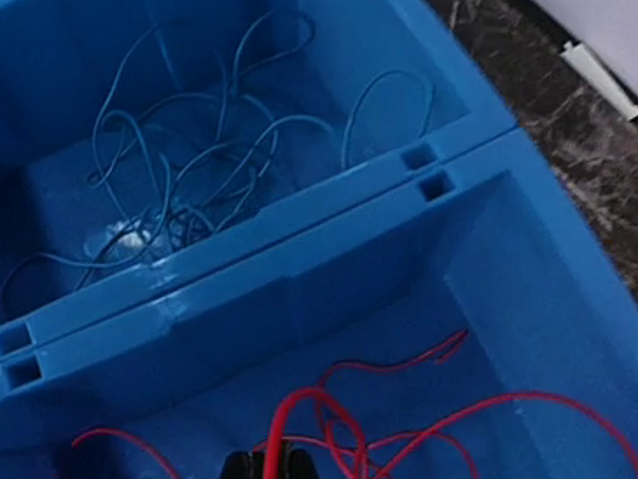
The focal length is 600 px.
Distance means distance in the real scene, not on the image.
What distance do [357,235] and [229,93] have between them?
17.4 centimetres

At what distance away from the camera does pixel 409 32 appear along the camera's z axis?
20.1cm

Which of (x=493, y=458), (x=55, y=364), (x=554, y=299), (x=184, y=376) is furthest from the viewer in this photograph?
(x=493, y=458)

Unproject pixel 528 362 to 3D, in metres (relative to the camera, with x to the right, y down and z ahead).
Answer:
(0.084, 0.050, 0.229)

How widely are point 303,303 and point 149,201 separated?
129mm

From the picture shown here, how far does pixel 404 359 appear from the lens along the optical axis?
26.8cm

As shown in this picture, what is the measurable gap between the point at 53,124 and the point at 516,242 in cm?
23.1

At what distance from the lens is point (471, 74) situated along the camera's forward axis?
19.3 cm

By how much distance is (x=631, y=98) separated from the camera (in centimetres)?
35.0

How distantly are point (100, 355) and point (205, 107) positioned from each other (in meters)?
0.187

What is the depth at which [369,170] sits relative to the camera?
0.593 ft

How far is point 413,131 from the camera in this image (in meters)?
0.235

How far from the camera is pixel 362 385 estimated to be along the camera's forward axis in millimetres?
264

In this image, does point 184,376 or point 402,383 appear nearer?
point 184,376

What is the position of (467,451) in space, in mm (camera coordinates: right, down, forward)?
(67, 95, 253)

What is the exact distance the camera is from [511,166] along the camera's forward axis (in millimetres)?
181

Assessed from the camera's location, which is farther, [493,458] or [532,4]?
[532,4]

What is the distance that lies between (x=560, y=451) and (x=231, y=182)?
20.1cm

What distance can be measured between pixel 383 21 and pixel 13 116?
18.5cm

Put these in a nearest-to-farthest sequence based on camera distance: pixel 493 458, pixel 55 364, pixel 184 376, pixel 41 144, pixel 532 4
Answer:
pixel 55 364, pixel 184 376, pixel 493 458, pixel 41 144, pixel 532 4

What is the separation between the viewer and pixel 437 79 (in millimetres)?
199

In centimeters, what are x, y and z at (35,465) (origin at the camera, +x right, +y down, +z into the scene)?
(-12.2, 10.4, 23.3)

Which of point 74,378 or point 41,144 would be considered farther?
point 41,144
